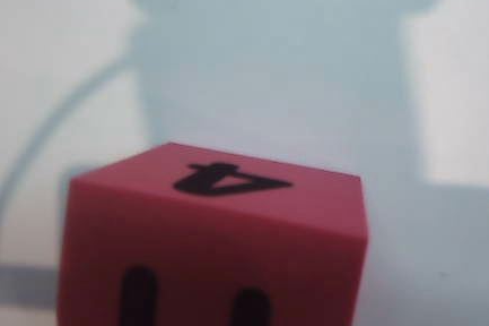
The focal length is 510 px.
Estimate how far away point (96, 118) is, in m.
0.138
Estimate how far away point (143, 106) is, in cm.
13.6
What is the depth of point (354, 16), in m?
0.125
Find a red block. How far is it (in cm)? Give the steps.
Pixel: (212, 263)
Opposite edges: (61, 275), (359, 275)
Size in pixels = 359 - 61 = 298 px
Real size: about 4.7 cm
Depth = focal length * real size / size in pixels = 510 * 4.7 / 298 = 8.0 cm
